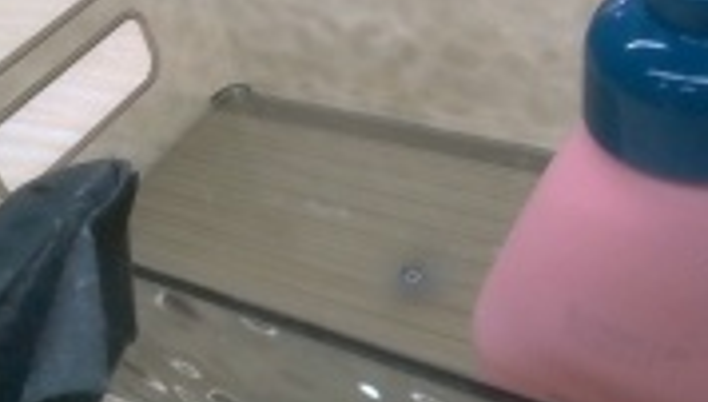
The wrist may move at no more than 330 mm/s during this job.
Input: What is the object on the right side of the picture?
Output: A bottle
Input: Estimate the camera's range to the point at <336, 29>. In m, please.
Output: 0.330 meters
Input: Say how far the bottle near <638, 272> is from the point at <379, 248>. In m, please.
Output: 0.159 meters
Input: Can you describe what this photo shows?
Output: A pink bottle with a dark blue top stands close to the camera, partly cut off by the edge of the photo. A flat, see-through greyish tray or panel lies on a mottled beige surface, with a shiny clear item in front of it. A dark, angular piece is also in view, along with part of a light frame with a long rounded opening.
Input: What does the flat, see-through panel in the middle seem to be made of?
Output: Clear plastic or glass
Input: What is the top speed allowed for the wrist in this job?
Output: The wrist may move at up to 330 mm/s.
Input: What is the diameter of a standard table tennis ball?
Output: A standard table tennis ball is 40 mm across.
